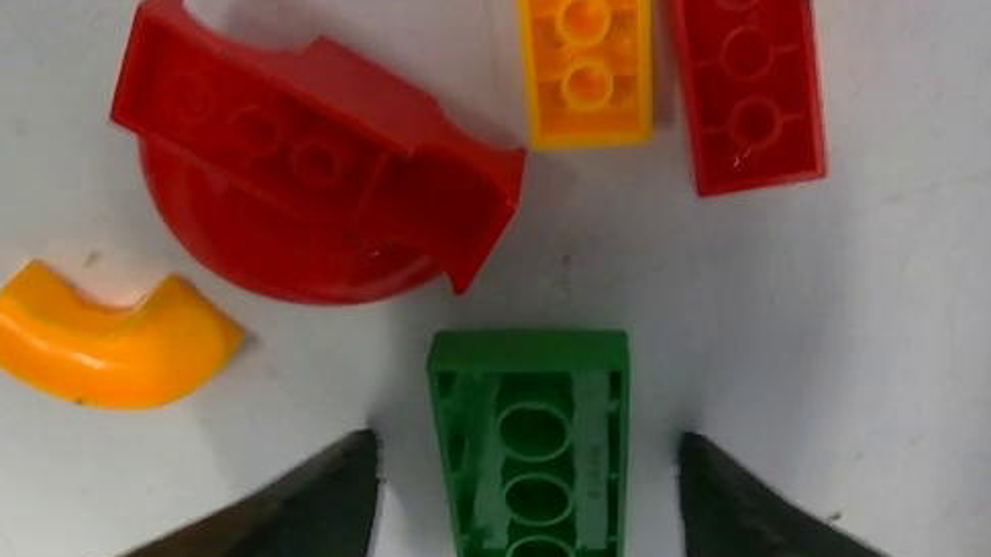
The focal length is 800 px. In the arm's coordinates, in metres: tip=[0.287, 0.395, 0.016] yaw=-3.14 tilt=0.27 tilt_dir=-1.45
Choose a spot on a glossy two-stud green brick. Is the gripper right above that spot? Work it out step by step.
Glossy two-stud green brick: pixel (531, 402)
Spot straight below the gripper: (525, 448)
Gap right in the image ≈ 0.002 m
Gap up in the image ≈ 0.020 m
Image right, in the arm's axes = (cos(yaw), sin(yaw)) = (cos(-3.14), sin(-3.14)) = (-1.000, -0.002)
Image up, in the arm's axes = (-sin(yaw), cos(yaw)) = (0.002, -1.000)
Move = gap right × image right + gap up × image up = 0.002 × (-1.000, -0.002) + 0.020 × (0.002, -1.000) = (-0.002, -0.020) m
New position = tip + move = (0.287, 0.395) + (-0.002, -0.020) = (0.285, 0.375) m
Length of the move = √((-0.002)² + (-0.020)²) = 0.02010 m
Lined up (within 0.02 m)? 0.02010 ≥ 0.02, so no
